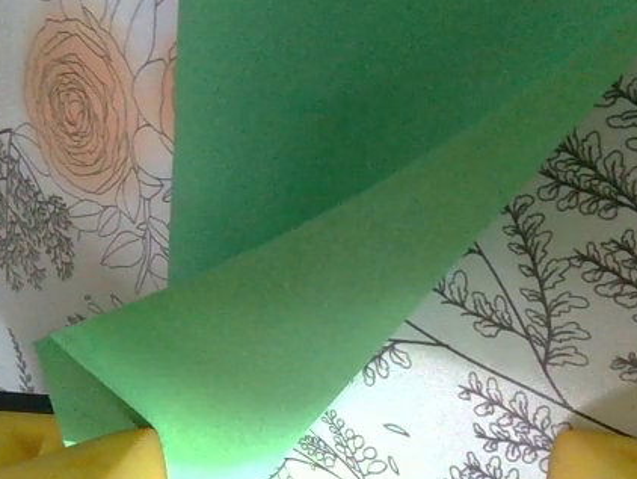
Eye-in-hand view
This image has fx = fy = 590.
From the viewpoint of this photo, the spot at pixel (571, 213) is 0.079 m away.
Looking through the camera, the spot at pixel (174, 189) is about 0.122 m away.
Measured in 3D, the distance from the spot at pixel (59, 469) to the spot at pixel (571, 213) is 0.076 m.
